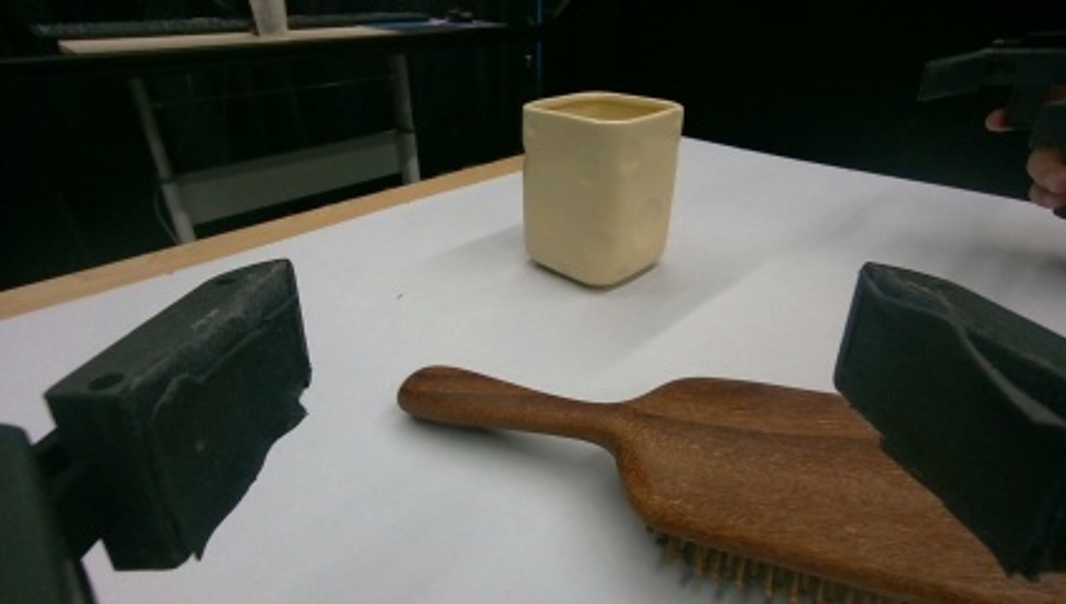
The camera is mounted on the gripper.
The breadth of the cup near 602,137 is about 9.7 centimeters.
